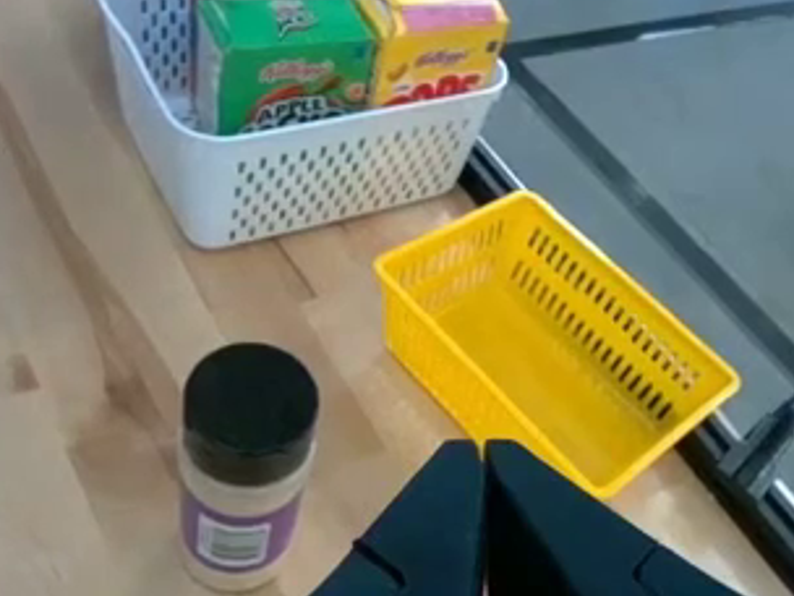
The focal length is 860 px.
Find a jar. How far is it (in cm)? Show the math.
Location: (252, 393)
Edge pixels: (178, 460), (308, 472)
Span in pixels = √((308 − 178)² + (472 − 460)²) = 131 px
True span ≈ 4.4 cm
Distance = focal length × true span ÷ span in pixels = 860 × 4.4 ÷ 131 = 28.9 cm
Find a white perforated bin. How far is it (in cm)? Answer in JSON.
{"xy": [270, 184], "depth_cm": 42.5}
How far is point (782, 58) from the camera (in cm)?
249.6
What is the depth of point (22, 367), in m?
0.392
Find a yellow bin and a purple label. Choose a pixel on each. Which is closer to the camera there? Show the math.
Yellow bin: at (560, 362), depth ≈ 45.7 cm
Purple label: at (233, 542), depth ≈ 31.8 cm
Compare the depths: 31.8 < 45.7
Answer: purple label
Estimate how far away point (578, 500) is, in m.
0.086
